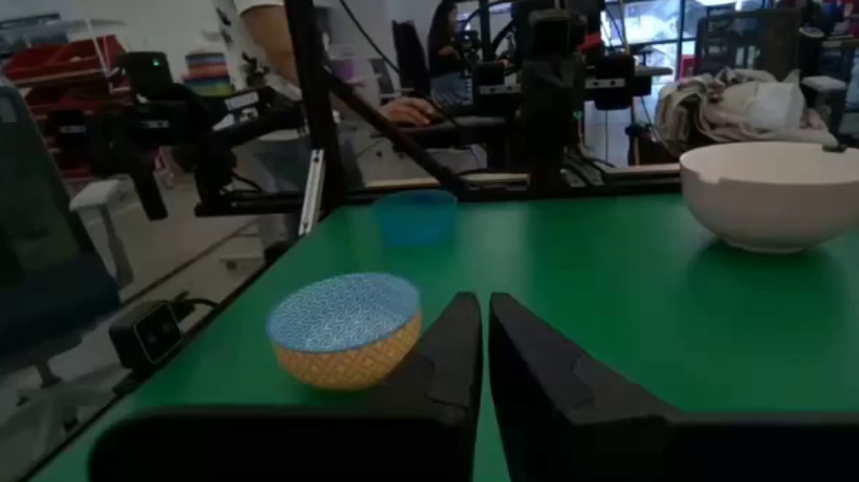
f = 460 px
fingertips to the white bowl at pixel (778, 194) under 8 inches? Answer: No
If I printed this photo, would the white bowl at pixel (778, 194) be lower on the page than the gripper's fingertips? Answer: No
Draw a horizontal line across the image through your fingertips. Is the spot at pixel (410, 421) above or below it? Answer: Below
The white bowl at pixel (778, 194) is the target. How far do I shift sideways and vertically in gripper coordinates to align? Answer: 12.0 inches right and 2.3 inches down
